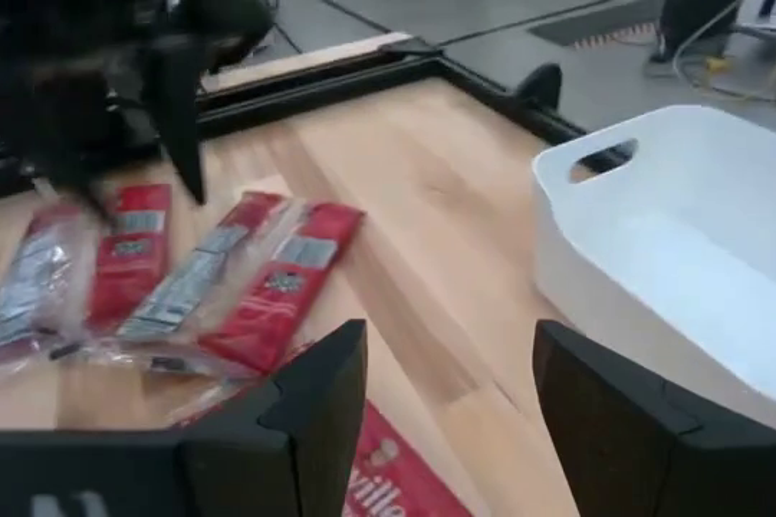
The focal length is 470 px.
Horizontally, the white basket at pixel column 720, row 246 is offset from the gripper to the right.
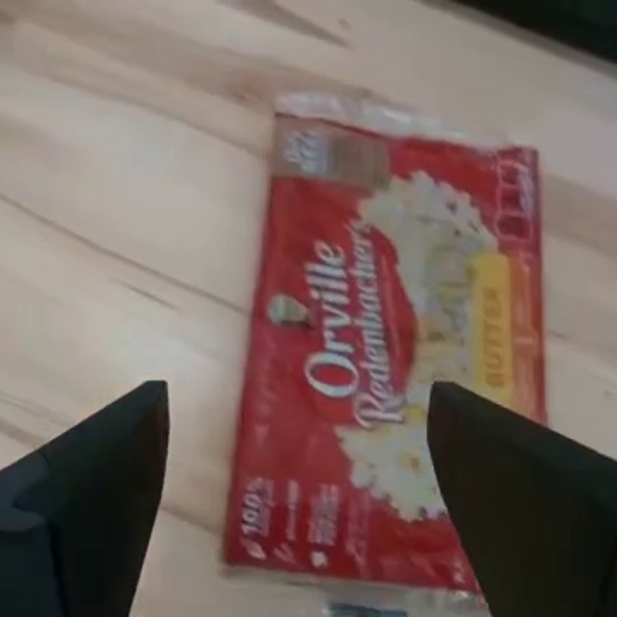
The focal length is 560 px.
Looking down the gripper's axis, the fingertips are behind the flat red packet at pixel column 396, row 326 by 72 mm.
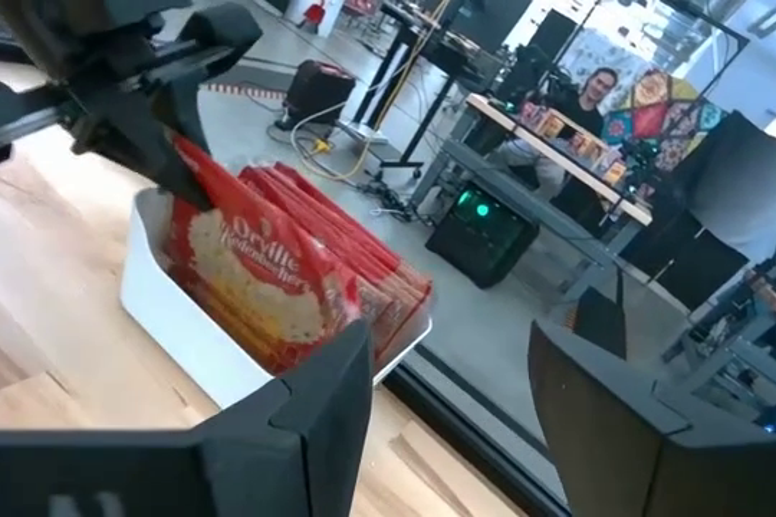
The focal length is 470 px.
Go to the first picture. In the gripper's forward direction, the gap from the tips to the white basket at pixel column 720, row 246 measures 190 mm.
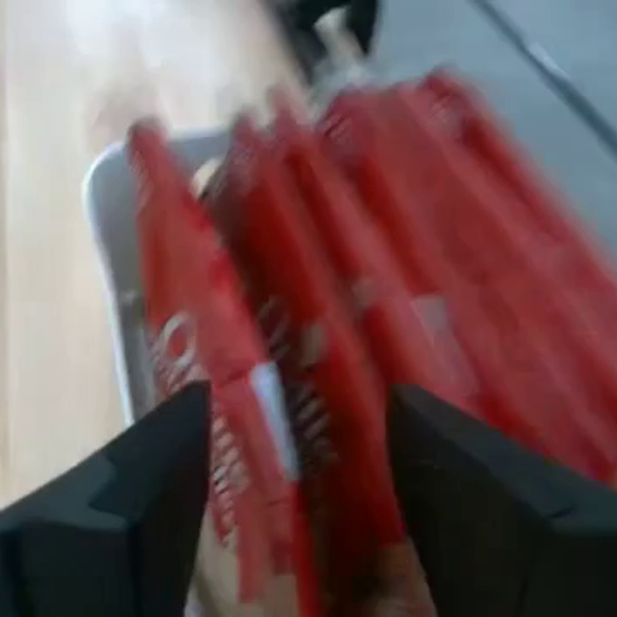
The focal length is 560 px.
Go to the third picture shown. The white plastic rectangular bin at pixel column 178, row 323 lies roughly 246 mm from the fingertips.
